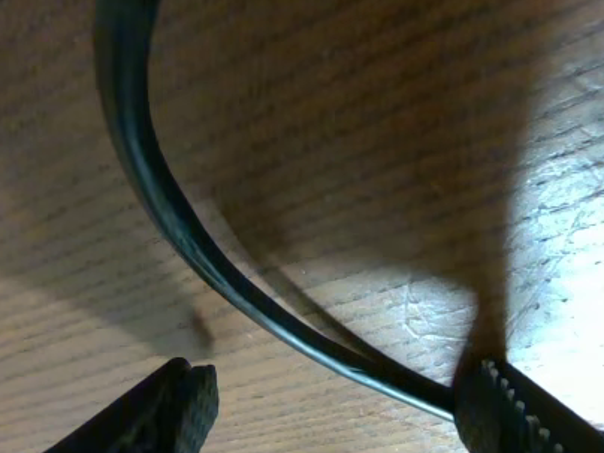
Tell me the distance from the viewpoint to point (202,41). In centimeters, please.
6.3
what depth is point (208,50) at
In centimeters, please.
6.4
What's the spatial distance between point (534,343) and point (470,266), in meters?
0.022
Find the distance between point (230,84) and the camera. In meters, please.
0.066
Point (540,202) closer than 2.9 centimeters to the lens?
No.
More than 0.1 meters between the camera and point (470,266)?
No.
